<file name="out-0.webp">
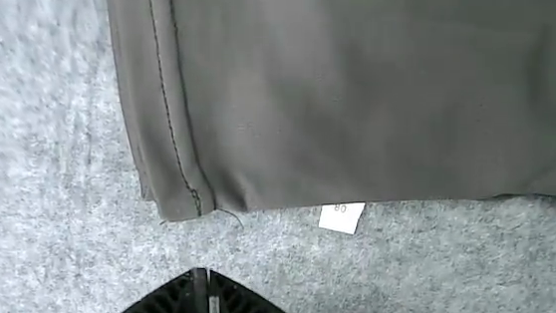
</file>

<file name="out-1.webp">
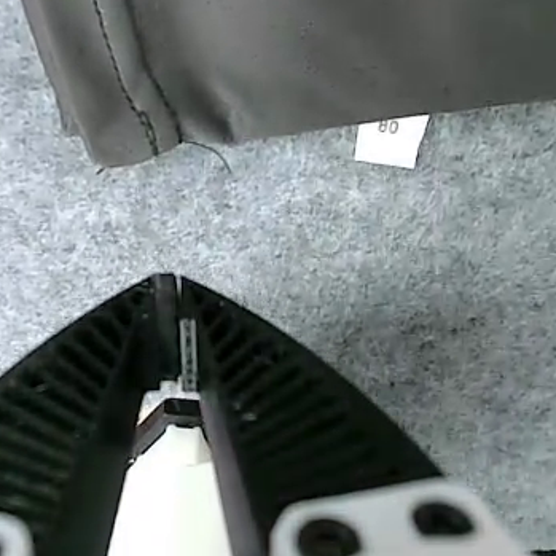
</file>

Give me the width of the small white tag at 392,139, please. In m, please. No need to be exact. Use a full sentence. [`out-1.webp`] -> To fit around the small white tag at 392,139, the fingers should spread 0.01 meters.
